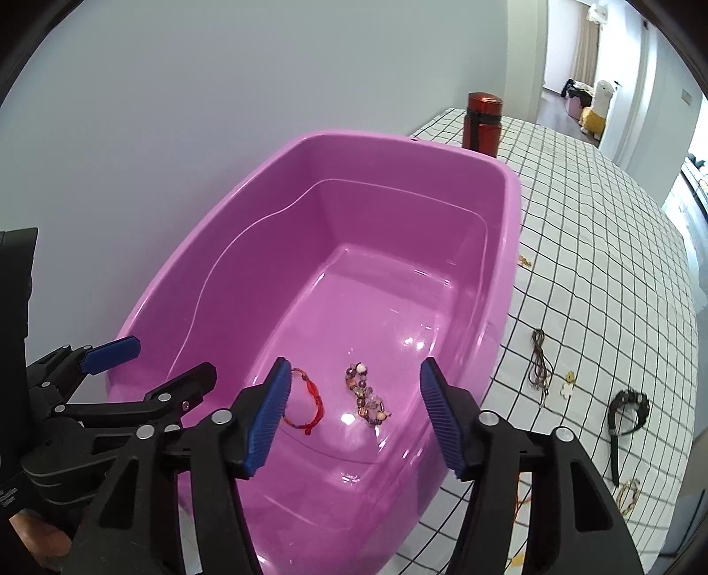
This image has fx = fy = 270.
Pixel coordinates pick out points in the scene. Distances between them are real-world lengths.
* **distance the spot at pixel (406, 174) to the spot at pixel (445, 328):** 187 millimetres
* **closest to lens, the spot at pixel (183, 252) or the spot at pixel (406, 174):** The spot at pixel (183, 252)
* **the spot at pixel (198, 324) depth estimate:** 235 millimetres
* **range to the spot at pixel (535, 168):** 484 millimetres
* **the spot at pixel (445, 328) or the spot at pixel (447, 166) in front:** The spot at pixel (447, 166)
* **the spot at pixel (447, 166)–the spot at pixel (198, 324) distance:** 292 millimetres
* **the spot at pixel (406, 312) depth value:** 343 millimetres
